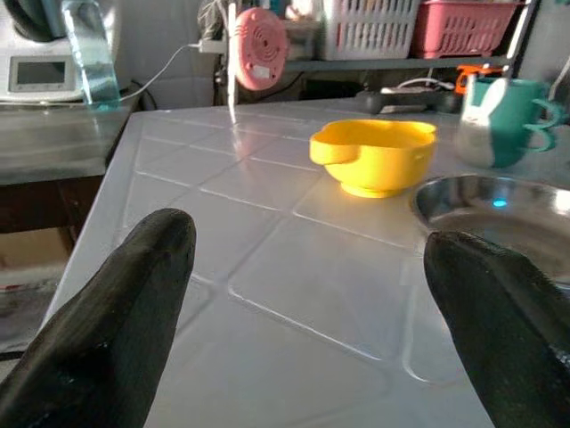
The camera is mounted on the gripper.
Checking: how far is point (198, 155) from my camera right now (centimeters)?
~46.2cm
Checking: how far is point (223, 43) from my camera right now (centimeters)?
~81.1cm
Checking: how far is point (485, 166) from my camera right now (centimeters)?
~41.4cm
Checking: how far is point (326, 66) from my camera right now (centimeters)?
~80.3cm
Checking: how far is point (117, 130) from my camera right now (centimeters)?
~59.2cm
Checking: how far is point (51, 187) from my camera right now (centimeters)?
~45.4cm
